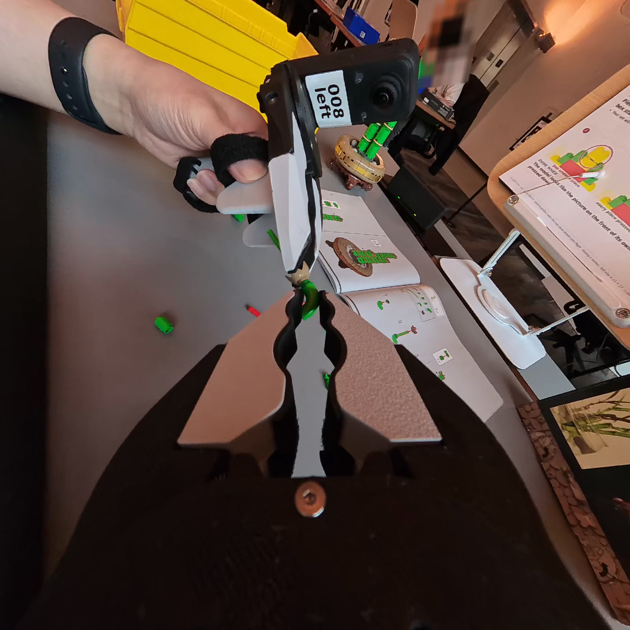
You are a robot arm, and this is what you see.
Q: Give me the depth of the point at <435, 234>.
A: Approximately 0.561 m.
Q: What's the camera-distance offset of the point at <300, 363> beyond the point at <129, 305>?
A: Approximately 0.041 m.
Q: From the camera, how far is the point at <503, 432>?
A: Approximately 0.307 m.
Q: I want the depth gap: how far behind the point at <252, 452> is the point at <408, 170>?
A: Approximately 0.452 m.
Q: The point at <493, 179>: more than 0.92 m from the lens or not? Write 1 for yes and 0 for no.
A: 0
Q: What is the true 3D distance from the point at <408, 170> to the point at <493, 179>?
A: Approximately 0.162 m.
